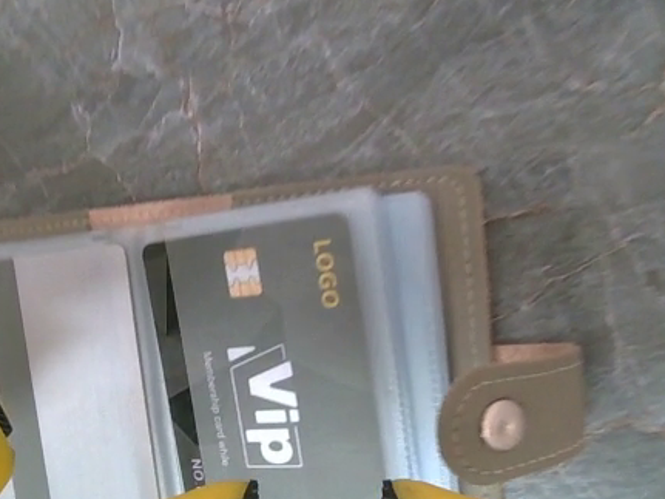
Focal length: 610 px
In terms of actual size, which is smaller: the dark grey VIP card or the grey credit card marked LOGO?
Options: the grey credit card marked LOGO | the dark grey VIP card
the grey credit card marked LOGO
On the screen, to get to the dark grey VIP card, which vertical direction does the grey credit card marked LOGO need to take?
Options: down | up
up
